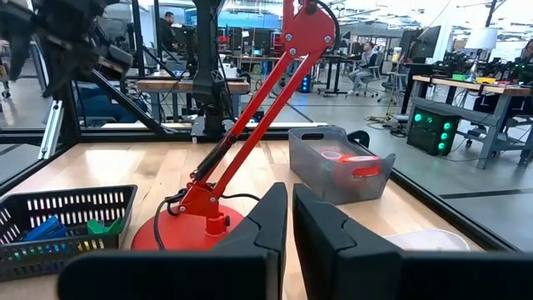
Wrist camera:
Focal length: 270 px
which direction should the robot hand go, and how much, to face the black basket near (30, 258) straight on Answer: left by 0.259 m; down by 0.151 m
how far away is the black basket from the camera in this shot Answer: 0.283 m
